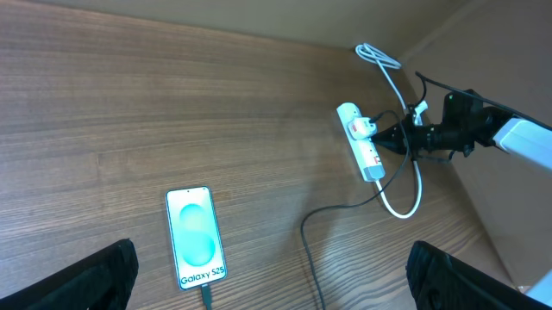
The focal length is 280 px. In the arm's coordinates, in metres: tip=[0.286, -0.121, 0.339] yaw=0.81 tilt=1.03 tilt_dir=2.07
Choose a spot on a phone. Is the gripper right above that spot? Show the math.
Phone: pixel (200, 263)
Where the gripper would land: (154, 290)
Offset right in the picture: about 0.057 m
Offset up in the picture: about 0.039 m
Picture right, in the arm's axes = (cos(yaw), sin(yaw)) = (cos(0.81), sin(0.81)) = (0.689, 0.724)
Picture up, in the arm's axes = (-sin(yaw), cos(yaw)) = (-0.724, 0.689)
Move = offset right * picture right + offset up * picture up = 0.057 * (0.689, 0.724) + 0.039 * (-0.724, 0.689) = (0.011, 0.068) m
Goal = tip + move = (0.286, -0.121) + (0.011, 0.068) = (0.297, -0.053) m
Length of the move = sqrt(0.011^2 + 0.068^2) = 0.069 m
Lined up (within 0.02 m)? 0.069 >= 0.02, so no
